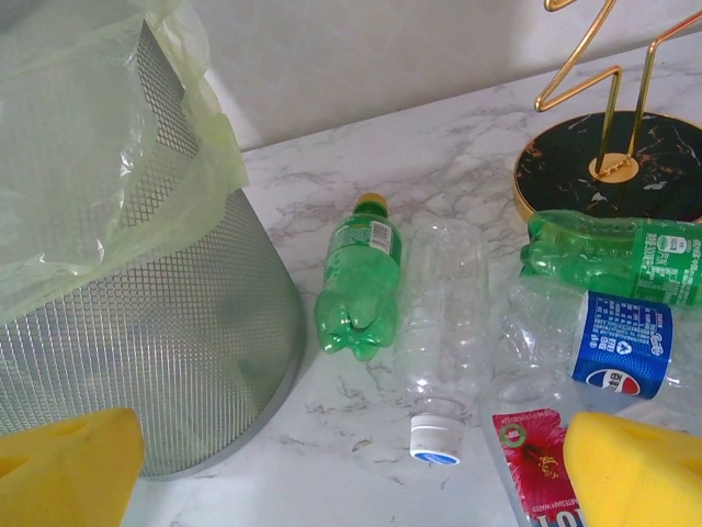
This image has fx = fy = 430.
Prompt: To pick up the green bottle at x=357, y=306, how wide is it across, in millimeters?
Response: ~57 mm

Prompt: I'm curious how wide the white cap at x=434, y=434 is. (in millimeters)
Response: ~29 mm

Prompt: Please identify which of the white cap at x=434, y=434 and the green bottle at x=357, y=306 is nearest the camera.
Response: the white cap

